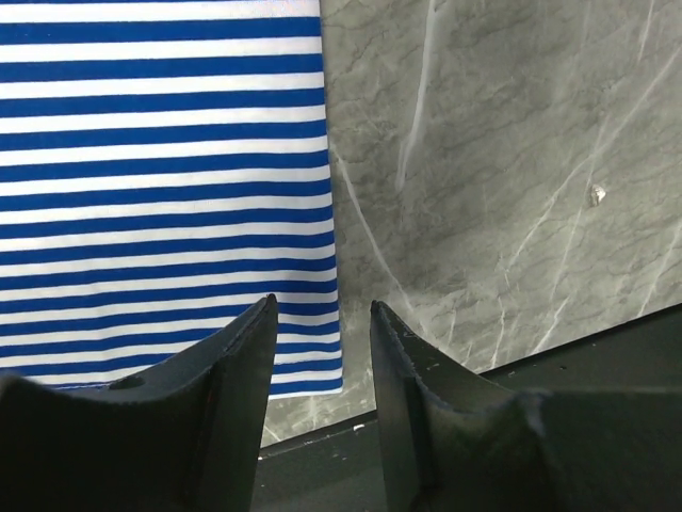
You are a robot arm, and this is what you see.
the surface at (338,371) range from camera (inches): 7
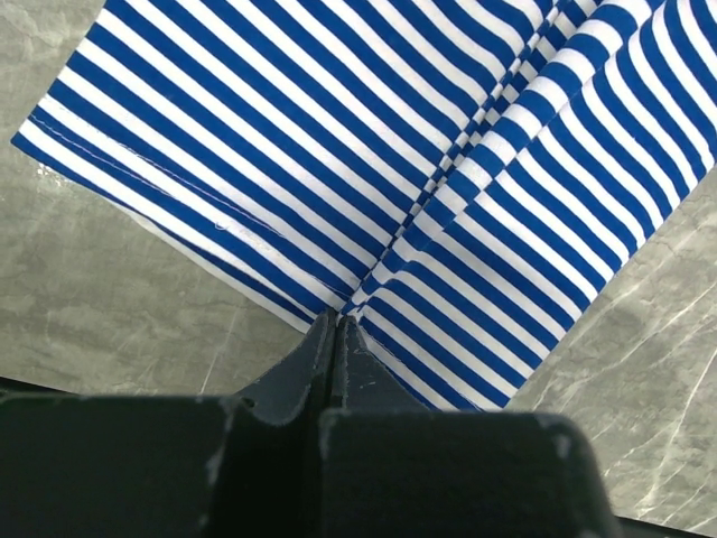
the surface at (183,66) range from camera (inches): 5
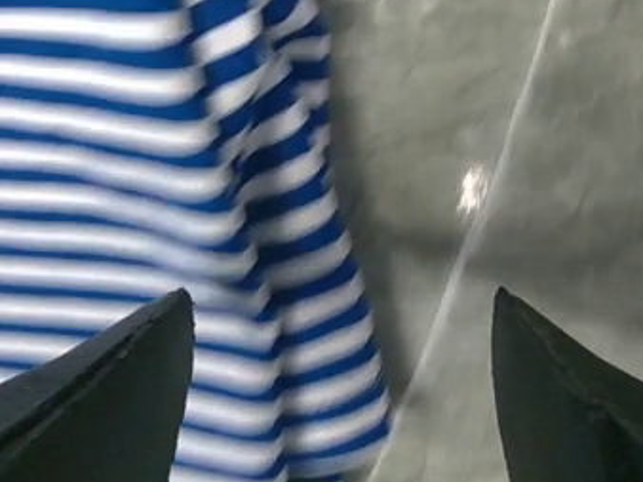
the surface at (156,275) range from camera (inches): 7
